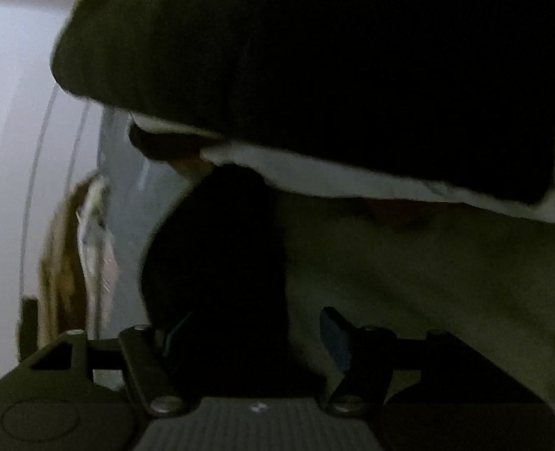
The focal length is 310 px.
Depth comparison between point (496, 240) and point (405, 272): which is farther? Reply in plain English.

The farther one is point (405, 272).

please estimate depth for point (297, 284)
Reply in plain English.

The camera is 185 millimetres from point (297, 284).

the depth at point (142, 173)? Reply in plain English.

490 millimetres.

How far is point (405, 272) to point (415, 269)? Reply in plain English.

Straight line: 5 millimetres.

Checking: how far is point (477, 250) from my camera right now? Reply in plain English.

108 millimetres.

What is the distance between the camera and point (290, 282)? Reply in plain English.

About 191 millimetres.

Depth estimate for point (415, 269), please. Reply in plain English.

The camera is 129 millimetres from point (415, 269).

